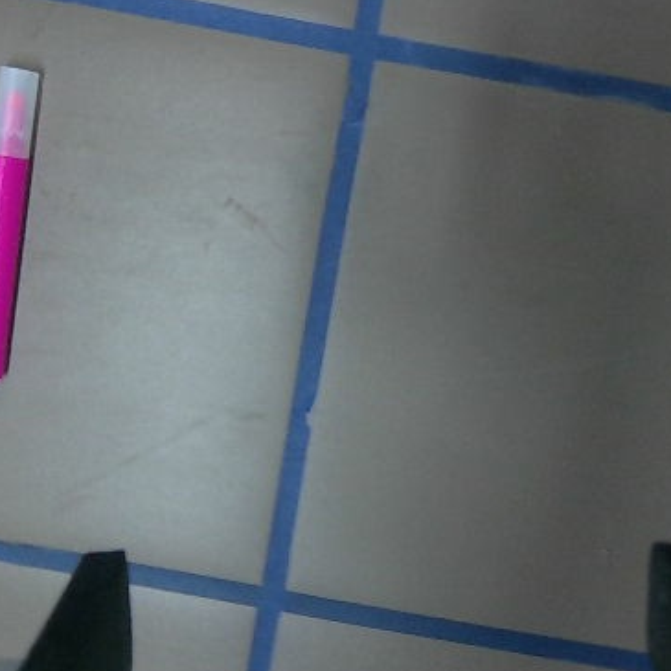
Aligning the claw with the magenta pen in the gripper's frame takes fourteen centimetres left and seven centimetres up.
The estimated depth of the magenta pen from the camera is thirty-four centimetres.
